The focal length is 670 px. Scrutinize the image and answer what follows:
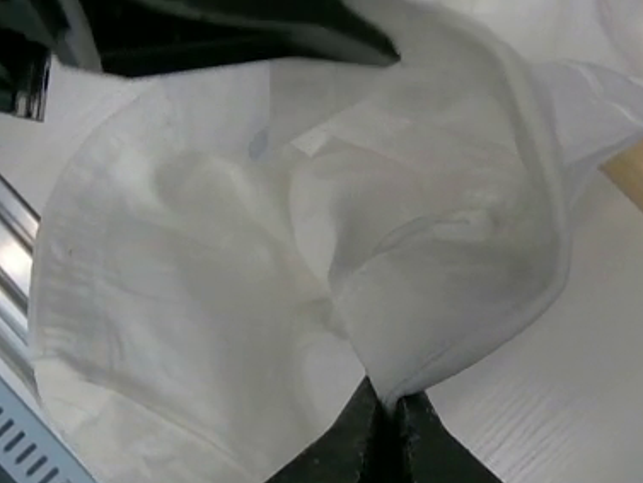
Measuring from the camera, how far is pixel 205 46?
0.562 ft

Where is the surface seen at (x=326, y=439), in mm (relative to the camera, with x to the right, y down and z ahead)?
(1, 30, 101)

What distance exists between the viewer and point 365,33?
175mm

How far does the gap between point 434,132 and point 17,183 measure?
1.256ft

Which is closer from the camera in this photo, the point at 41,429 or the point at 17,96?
the point at 17,96

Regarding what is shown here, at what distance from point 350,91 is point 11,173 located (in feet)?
1.19

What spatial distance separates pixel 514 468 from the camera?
427 millimetres

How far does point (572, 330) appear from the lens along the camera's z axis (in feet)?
1.42

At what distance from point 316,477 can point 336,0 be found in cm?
11.7

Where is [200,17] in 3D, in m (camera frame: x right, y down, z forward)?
(-0.022, -0.040, 0.128)

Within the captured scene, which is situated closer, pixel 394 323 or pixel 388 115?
pixel 394 323

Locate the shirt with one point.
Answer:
(423, 219)

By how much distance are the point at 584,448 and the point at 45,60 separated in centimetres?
39.5

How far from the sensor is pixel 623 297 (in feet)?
1.42

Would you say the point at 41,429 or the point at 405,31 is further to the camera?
the point at 41,429

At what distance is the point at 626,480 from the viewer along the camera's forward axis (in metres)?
0.42

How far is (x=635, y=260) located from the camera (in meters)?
0.43

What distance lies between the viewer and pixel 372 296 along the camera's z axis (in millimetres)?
143
